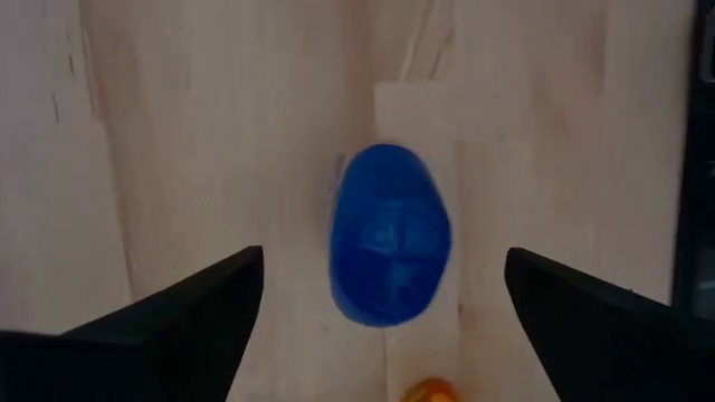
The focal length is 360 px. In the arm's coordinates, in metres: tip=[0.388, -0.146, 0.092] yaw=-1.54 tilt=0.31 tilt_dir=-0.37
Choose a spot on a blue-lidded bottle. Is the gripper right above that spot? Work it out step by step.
Blue-lidded bottle: pixel (390, 235)
Where the gripper would land: (391, 264)
Offset right in the picture ≈ 0.000 m
Offset up in the picture ≈ 0.009 m
Picture right, in the arm's axes = (cos(yaw), sin(yaw)) = (cos(-1.54), sin(-1.54)) = (0.031, -1.000)
Picture up, in the arm's axes = (-sin(yaw), cos(yaw)) = (1.000, 0.031)
Move = offset right · picture right + offset up · picture up = 0.000 · (0.031, -1.000) + 0.009 · (1.000, 0.031) = (0.009, 0.000) m
New position = tip + move = (0.388, -0.146) + (0.009, 0.000) = (0.397, -0.146) m
Distance to move = √(0.009² + 0.000²) = 0.009 m
Lined up (within 0.02 m)? 0.009 < 0.02, so yes
